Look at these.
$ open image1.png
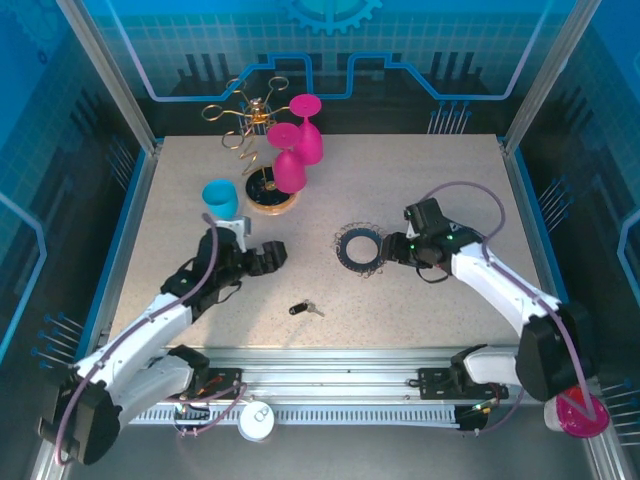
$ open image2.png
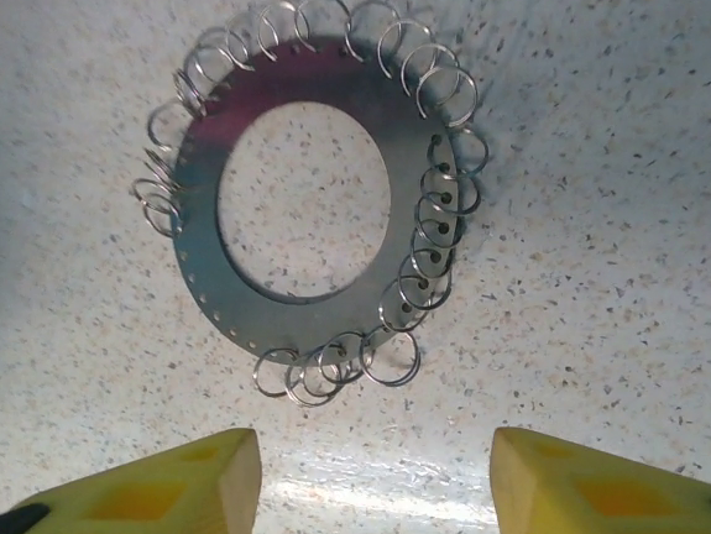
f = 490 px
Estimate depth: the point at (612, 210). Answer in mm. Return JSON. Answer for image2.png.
{"estimate_mm": 166}

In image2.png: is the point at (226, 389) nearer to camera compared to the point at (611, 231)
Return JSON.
{"estimate": false}

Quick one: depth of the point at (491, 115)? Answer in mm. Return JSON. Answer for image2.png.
{"estimate_mm": 181}

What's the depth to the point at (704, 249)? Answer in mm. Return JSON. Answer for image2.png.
{"estimate_mm": 156}

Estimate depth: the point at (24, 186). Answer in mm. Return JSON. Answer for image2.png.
{"estimate_mm": 282}

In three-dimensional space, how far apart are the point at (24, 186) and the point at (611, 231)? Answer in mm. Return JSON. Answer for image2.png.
{"estimate_mm": 305}

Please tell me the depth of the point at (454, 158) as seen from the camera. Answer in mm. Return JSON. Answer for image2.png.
{"estimate_mm": 186}

